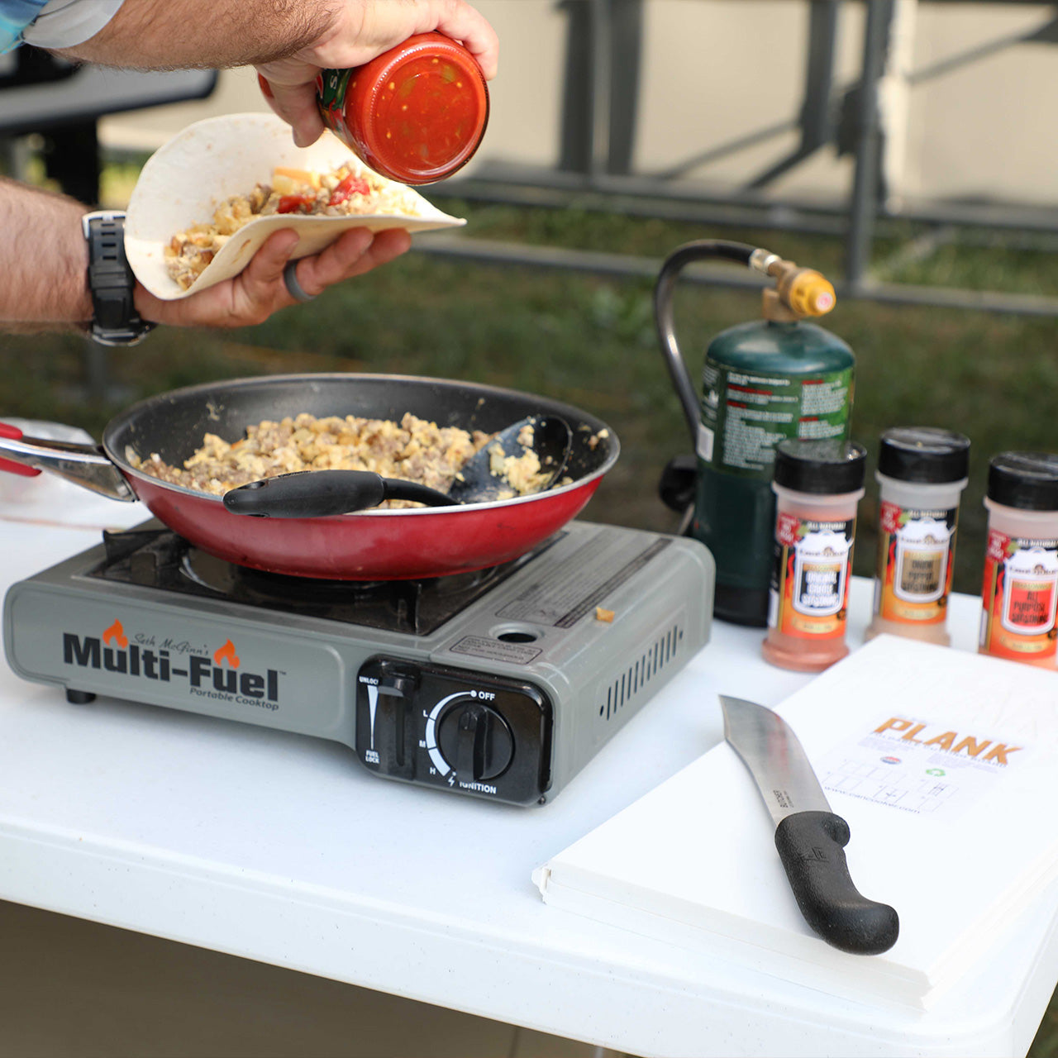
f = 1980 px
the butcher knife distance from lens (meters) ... 1.0
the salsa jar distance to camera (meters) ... 1.1
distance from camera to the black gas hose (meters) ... 1.4
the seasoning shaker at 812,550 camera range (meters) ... 1.2
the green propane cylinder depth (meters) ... 1.3
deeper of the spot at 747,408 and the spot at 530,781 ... spot at 747,408
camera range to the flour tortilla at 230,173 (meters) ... 1.3
